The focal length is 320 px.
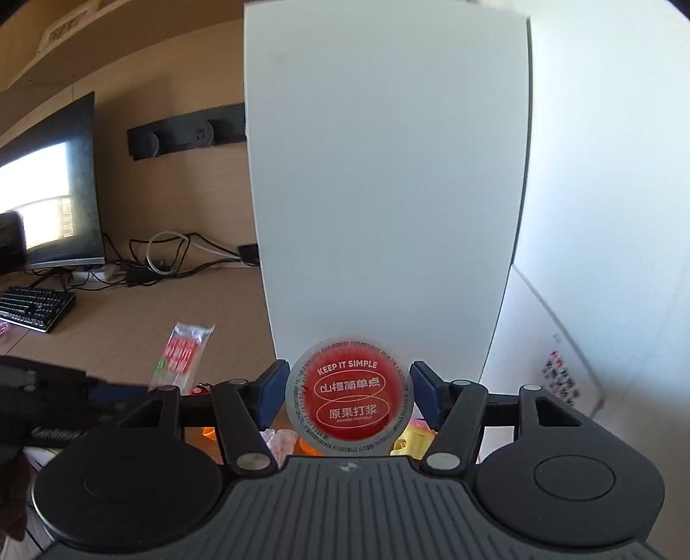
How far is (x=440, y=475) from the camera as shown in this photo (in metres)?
0.055

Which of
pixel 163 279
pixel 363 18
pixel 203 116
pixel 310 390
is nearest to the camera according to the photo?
pixel 310 390

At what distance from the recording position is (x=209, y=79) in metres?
0.496

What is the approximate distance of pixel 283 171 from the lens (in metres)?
0.201

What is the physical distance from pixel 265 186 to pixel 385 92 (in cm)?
9.9

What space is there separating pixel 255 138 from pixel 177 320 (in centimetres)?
44.9

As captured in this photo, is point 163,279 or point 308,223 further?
point 163,279

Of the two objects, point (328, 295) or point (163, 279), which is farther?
point (163, 279)

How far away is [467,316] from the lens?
24.8 cm

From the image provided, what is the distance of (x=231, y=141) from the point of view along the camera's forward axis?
22.06 inches

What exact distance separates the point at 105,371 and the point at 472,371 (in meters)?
0.511

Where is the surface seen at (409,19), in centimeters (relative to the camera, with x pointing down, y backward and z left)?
(-17.1, -14.5, -3.6)

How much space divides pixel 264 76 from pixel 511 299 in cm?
23.7

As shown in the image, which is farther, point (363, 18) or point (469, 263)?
point (469, 263)

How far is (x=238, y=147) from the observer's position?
57.3 cm

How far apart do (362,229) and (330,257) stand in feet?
0.102

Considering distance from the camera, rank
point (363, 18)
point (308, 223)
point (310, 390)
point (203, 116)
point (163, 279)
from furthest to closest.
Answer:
1. point (163, 279)
2. point (203, 116)
3. point (308, 223)
4. point (363, 18)
5. point (310, 390)

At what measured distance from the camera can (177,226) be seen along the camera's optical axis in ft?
2.176

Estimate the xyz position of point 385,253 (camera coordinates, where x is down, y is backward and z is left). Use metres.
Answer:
(-0.030, -0.229, -0.023)

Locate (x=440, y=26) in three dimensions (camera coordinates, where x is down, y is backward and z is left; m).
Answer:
(-0.167, -0.146, -0.055)

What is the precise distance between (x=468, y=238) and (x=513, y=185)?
0.051 metres

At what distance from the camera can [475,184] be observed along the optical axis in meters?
0.199

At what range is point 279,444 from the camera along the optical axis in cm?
31.3
